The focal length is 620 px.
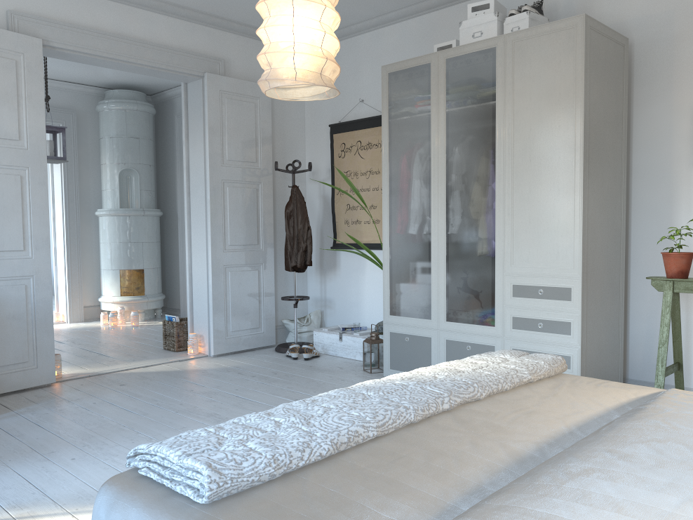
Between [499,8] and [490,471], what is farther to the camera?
[499,8]

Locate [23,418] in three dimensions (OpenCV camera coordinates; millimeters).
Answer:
(-1832, 899, 3521)

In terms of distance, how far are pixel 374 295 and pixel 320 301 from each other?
699 millimetres

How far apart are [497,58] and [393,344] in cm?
197

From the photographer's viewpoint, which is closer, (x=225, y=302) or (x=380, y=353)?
(x=380, y=353)

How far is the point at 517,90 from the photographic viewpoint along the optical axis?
360 cm

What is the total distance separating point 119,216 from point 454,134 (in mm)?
3992

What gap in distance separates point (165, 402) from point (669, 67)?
3655mm

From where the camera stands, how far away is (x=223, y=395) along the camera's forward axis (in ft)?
13.1

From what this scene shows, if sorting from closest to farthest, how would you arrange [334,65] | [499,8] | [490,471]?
[490,471] → [334,65] → [499,8]

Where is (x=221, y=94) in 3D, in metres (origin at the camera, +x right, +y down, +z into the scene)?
(-1.04, -1.38, 5.22)

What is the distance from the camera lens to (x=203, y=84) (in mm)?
5181

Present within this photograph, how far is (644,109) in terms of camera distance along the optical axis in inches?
150

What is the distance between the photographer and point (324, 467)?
1270 mm

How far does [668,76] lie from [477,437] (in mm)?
3189

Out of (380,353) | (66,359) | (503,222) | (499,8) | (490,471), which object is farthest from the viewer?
(66,359)

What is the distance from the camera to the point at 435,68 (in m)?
3.99

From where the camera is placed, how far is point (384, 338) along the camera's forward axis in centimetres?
439

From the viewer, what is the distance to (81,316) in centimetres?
747

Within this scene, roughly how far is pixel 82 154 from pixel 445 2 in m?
4.83

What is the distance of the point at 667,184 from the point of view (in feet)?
12.3

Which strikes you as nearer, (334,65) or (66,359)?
(334,65)

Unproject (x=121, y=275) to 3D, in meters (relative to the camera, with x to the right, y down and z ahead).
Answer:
(-2.64, 0.18, 7.32)
